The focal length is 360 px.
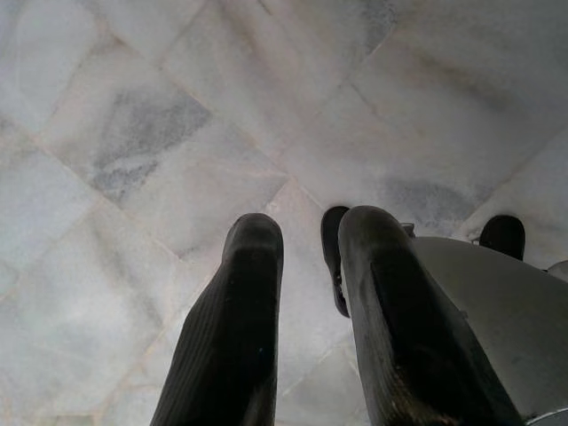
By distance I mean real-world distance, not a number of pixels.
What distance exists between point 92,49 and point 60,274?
1.380 feet

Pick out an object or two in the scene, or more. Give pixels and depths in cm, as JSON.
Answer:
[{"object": "pale tiled floor", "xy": [134, 133], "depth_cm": 64.4}]

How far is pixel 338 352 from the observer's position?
638mm

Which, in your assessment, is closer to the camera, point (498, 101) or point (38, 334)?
point (498, 101)

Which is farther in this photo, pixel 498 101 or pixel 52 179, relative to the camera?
pixel 52 179

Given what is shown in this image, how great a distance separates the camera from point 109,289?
26.25 inches

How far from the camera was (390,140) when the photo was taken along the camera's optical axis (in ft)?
2.018

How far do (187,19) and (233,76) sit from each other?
0.429 feet

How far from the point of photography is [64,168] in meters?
0.657

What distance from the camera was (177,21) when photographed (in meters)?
0.638

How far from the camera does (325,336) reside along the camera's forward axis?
638mm

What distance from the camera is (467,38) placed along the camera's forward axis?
600 mm

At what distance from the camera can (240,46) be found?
630 mm

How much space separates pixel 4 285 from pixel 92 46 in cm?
47.9

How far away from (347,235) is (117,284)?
670 mm

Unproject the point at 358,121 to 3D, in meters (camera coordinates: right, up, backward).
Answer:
(0.124, 0.156, -0.616)

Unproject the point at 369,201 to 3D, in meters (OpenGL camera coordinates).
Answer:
(0.143, 0.019, -0.620)
